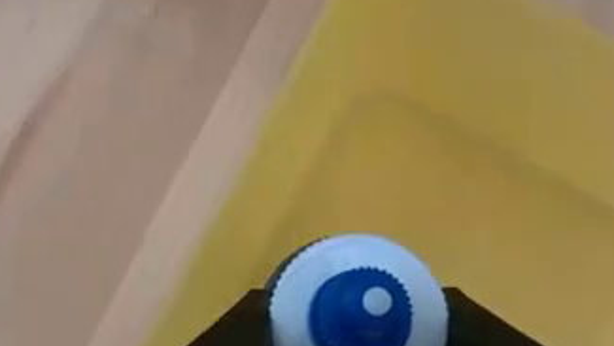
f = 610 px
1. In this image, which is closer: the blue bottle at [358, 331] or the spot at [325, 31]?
The blue bottle at [358, 331].
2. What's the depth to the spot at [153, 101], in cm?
Approximately 19.5 cm.
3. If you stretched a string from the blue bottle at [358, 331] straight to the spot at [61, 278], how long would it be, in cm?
Approximately 12.8 cm.
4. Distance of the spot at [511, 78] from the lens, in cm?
Approximately 20.2 cm.
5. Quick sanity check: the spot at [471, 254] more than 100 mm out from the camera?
Yes.
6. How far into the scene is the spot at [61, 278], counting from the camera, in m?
Approximately 0.182 m.
